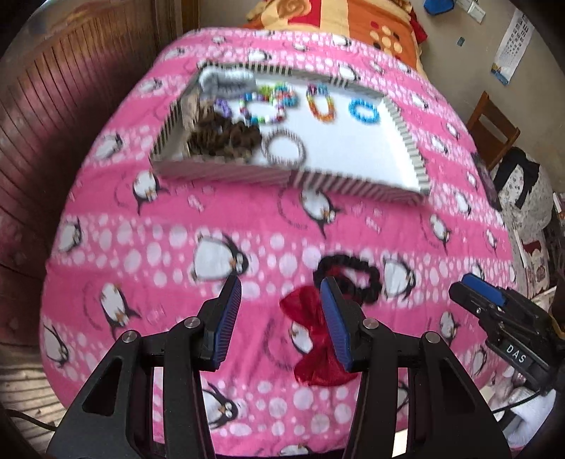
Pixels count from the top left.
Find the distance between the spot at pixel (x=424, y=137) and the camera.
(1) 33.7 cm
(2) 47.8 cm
1
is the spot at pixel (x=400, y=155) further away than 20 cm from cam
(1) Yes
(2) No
1
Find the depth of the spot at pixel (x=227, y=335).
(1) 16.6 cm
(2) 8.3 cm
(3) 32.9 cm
2
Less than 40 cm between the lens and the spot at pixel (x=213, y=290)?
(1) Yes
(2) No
1
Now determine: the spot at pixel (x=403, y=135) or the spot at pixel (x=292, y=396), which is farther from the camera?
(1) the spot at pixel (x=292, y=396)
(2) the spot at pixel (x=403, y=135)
2
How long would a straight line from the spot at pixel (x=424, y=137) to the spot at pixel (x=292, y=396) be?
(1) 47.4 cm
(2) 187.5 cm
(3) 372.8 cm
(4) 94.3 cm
1
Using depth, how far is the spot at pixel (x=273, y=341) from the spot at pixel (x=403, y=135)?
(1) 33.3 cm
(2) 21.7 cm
1
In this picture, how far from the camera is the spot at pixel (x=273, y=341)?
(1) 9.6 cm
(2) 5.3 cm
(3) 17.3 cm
3
